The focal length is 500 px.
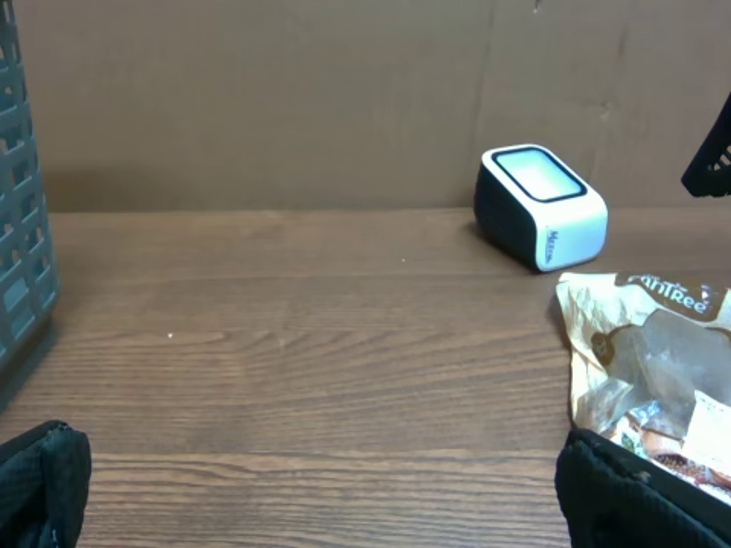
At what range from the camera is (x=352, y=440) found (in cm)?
30.8

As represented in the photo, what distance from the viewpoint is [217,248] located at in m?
0.520

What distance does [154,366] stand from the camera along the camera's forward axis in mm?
358

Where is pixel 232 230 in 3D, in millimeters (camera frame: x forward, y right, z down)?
(559, -154, -50)

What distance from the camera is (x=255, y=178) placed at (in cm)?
61.4

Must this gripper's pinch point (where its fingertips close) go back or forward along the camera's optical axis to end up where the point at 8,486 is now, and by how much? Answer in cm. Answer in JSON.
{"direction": "back", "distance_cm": 2.5}

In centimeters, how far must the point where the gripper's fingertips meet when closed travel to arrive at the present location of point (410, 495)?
20.6

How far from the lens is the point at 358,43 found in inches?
21.23

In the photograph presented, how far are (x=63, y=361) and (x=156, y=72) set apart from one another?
1.160 ft

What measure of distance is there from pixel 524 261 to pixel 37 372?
1.442 feet

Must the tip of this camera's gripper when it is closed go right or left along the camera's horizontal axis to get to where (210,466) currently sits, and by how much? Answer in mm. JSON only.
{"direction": "left", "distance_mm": 82}

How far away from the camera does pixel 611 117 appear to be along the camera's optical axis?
0.592 m

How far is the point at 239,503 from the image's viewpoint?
26.6cm

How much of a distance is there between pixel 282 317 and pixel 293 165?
0.845 feet

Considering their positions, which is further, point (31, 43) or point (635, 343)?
point (31, 43)

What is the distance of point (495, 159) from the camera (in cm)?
52.0

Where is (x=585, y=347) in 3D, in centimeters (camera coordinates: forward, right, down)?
(37.9, 16.0, 5.4)

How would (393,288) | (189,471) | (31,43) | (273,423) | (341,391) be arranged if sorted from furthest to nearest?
(31,43), (393,288), (341,391), (273,423), (189,471)

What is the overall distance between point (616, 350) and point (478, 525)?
158 millimetres

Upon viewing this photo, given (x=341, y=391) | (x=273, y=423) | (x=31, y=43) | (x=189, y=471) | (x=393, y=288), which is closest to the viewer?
(x=189, y=471)

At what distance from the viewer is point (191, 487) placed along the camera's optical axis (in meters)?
0.272

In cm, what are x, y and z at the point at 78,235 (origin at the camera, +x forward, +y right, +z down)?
(54.0, -33.1, -4.5)

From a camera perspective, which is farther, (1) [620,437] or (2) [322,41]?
(2) [322,41]

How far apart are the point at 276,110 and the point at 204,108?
0.085 metres

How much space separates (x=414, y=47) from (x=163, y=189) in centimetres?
35.0

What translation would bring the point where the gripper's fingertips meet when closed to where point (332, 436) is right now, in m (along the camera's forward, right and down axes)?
(0.216, -0.011, 0.068)

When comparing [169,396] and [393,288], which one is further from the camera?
[393,288]
